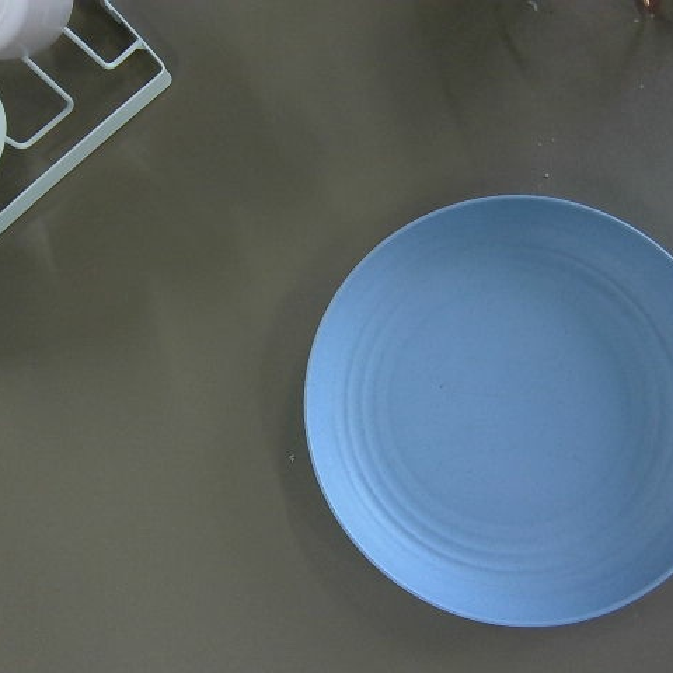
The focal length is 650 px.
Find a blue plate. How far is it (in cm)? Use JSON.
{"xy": [525, 410], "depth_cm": 36.6}
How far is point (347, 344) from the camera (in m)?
0.368
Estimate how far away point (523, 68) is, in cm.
39.1
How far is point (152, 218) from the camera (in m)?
0.402
